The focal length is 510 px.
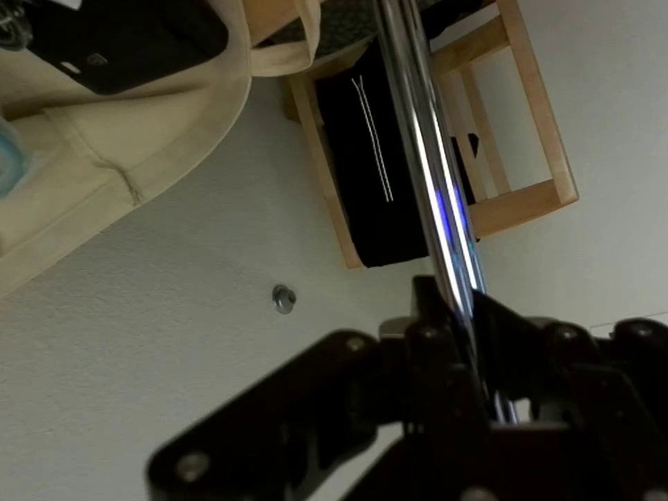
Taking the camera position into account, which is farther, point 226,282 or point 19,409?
point 226,282

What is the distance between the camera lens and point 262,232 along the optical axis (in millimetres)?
1028

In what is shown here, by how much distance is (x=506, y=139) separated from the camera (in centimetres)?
103.3

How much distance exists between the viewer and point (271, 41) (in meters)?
0.407

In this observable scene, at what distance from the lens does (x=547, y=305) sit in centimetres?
161.7

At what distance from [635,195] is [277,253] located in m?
1.111

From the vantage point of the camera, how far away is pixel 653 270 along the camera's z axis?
146.6cm

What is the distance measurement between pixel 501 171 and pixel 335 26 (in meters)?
0.411

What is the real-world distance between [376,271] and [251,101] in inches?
22.44

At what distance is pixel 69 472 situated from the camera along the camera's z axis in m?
0.621

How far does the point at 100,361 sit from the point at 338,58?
2.433 feet

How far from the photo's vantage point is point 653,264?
1.466 m

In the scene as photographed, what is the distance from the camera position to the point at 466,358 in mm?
138

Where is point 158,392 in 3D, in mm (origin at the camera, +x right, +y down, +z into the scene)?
(-255, 206, 749)

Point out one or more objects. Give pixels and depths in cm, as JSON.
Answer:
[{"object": "chrome rods", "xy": [424, 153], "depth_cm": 16.3}]

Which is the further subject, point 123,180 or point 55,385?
point 55,385

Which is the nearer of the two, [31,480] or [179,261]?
[31,480]

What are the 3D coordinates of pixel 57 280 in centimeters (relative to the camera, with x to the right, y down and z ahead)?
(-35.3, 3.8, 66.2)
